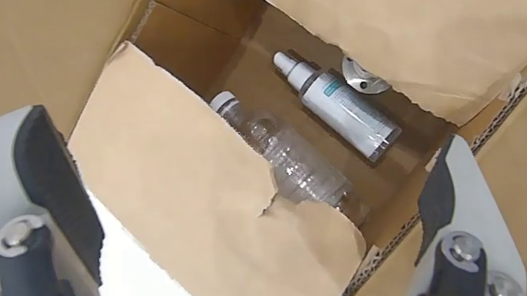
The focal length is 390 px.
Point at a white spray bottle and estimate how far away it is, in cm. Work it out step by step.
Position in the image: (342, 107)
Edges: (276, 53), (388, 148)
Size in the image = sqrt((388 - 276)^2 + (148 - 53)^2) = 147 px
Physical size: about 14.0 cm
Depth = focal length * physical size / size in the image = 390 * 14.0 / 147 = 37.1 cm
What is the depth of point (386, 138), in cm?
34.2
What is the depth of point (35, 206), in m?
0.085
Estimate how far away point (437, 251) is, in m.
0.084
